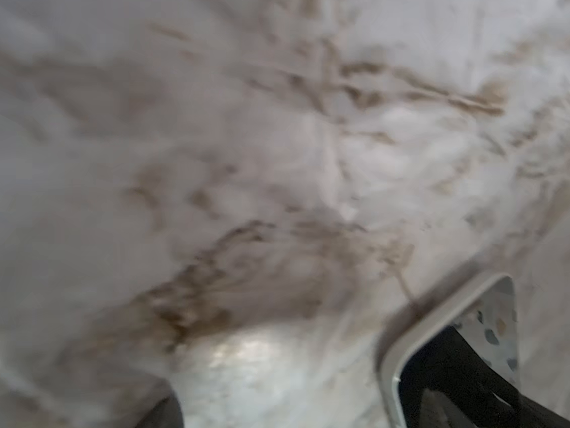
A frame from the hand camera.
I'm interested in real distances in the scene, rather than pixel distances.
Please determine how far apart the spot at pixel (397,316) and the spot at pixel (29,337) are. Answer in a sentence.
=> The spot at pixel (29,337) lies at a distance from the spot at pixel (397,316) of about 113 millimetres.
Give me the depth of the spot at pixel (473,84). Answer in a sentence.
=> The distance from the camera to the spot at pixel (473,84) is 122 millimetres.
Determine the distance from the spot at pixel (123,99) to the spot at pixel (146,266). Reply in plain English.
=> Straight-line distance, the spot at pixel (123,99) to the spot at pixel (146,266): 37 millimetres.
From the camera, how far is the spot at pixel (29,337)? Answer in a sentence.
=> Along the camera's viewing axis, the spot at pixel (29,337) is 78 millimetres out.
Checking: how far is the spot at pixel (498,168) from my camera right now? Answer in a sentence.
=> Relative to the camera, the spot at pixel (498,168) sits at a depth of 137 millimetres.
